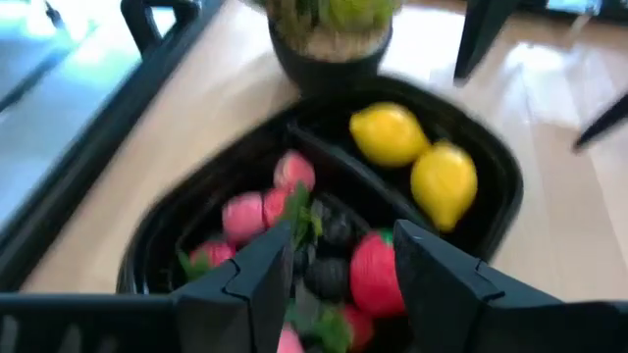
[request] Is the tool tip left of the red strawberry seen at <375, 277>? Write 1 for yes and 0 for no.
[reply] 1
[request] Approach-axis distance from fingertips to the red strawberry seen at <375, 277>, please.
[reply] 5.0 centimeters
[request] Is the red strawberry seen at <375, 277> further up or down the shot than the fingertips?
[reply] down
